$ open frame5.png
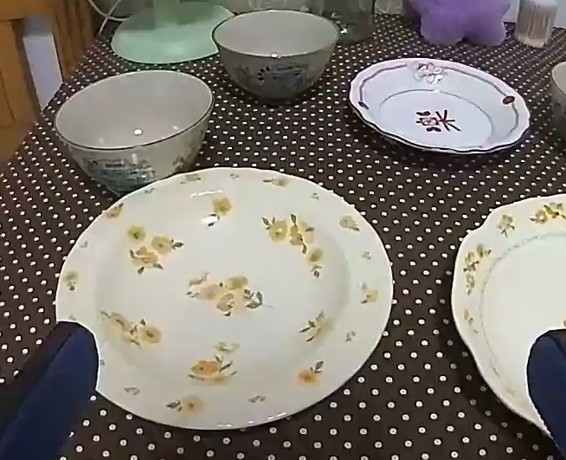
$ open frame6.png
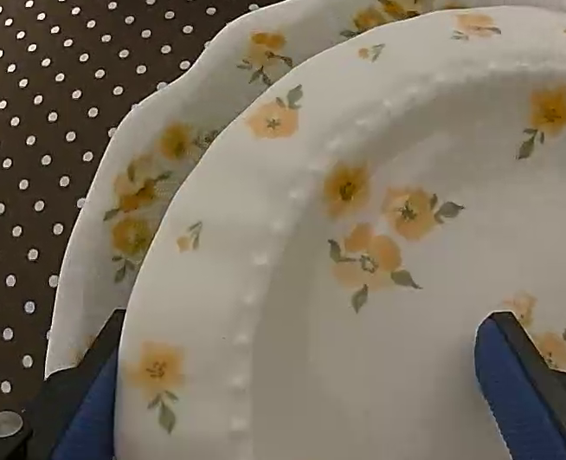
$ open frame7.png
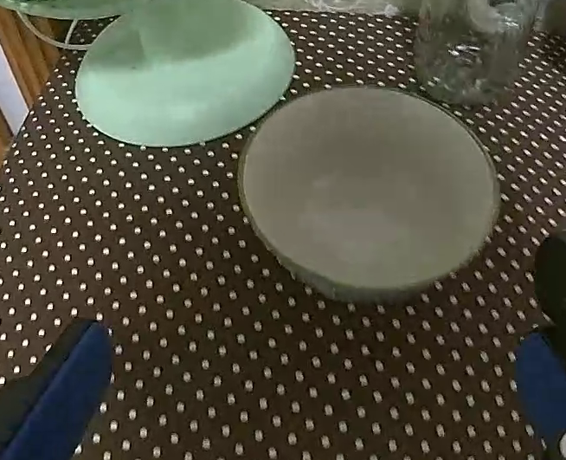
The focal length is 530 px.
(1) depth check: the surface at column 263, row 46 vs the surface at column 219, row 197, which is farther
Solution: The surface at column 263, row 46
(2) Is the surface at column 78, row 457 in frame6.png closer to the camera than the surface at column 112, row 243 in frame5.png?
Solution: Yes
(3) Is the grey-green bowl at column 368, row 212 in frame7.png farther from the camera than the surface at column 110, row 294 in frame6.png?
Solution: Yes
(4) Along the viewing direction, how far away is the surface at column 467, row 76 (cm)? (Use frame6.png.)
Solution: ~12.2 cm
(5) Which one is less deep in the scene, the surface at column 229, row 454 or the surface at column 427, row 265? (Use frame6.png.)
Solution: The surface at column 229, row 454
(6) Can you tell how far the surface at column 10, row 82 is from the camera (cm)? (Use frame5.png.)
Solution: ~76.7 cm
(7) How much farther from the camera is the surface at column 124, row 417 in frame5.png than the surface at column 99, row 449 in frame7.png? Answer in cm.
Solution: 3.9 cm
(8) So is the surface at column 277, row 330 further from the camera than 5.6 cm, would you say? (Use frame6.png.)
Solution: Yes
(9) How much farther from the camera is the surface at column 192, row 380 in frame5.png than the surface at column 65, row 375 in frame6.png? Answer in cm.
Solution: 18.7 cm
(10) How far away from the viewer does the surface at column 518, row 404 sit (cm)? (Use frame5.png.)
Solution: ~24.9 cm
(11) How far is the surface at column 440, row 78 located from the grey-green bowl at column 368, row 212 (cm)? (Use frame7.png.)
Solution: ~13.2 cm
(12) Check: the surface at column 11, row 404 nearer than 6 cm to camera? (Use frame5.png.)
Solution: No
